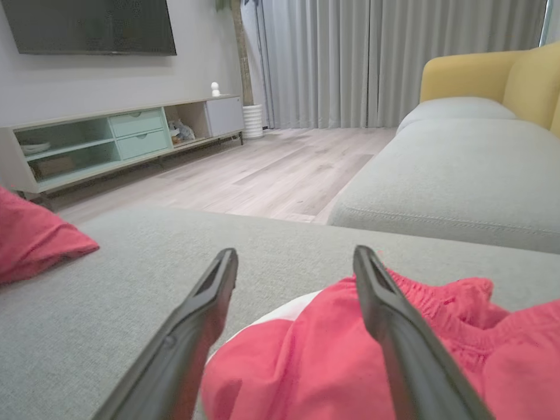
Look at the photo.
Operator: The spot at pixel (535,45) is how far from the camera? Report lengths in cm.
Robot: 250.1 centimetres
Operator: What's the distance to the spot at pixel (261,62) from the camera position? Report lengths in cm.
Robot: 381.4 centimetres
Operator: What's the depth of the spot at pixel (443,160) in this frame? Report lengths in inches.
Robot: 25.8 inches
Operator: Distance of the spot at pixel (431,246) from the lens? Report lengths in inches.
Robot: 12.5 inches
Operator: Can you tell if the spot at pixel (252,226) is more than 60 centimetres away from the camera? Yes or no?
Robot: no
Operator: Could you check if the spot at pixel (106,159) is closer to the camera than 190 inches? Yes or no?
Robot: yes
